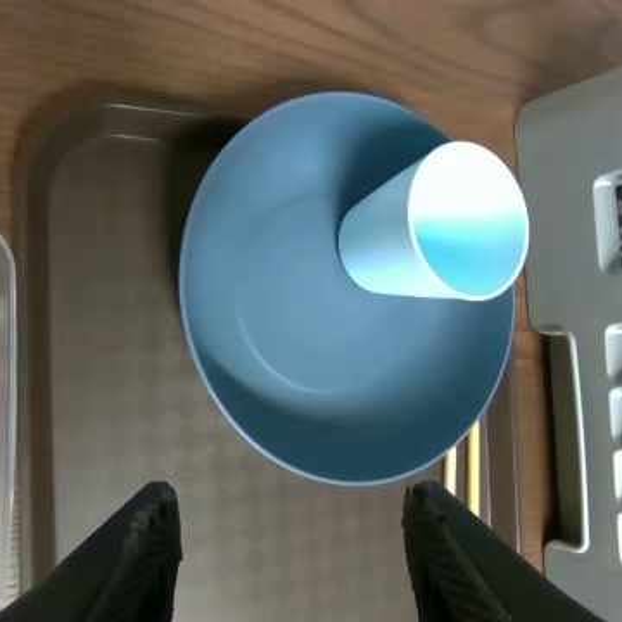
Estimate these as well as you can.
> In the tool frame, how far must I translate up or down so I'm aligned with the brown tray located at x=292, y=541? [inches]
down 7.2in
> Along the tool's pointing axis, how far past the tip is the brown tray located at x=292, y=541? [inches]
6.1in
